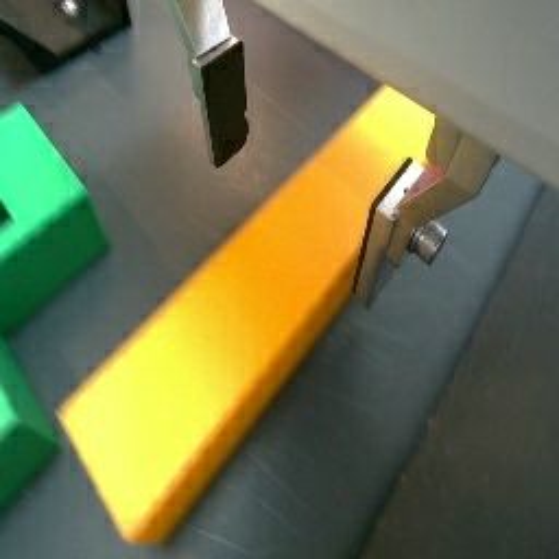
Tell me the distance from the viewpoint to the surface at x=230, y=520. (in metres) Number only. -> 0.126
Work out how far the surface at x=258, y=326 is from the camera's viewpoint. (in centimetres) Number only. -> 11.9
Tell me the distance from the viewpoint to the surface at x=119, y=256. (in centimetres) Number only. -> 17.0
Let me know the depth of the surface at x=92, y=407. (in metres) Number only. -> 0.112
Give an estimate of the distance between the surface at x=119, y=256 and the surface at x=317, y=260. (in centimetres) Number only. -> 10.3
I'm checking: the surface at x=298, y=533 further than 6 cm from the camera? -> yes
